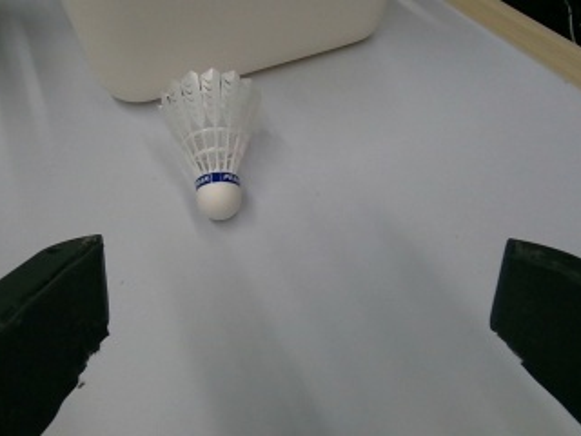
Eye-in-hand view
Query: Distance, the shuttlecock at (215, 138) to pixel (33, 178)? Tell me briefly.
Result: The estimated distance from pixel (33, 178) to the shuttlecock at (215, 138) is 13.0 cm.
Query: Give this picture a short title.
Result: Shuttlecock on a White Surface
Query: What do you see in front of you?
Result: A white shuttlecock lies on a pale surface beside a cream-coloured container, with my two dark gripper fingers at the sides of the view.
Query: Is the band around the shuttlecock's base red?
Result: No, the band around its base is blue.
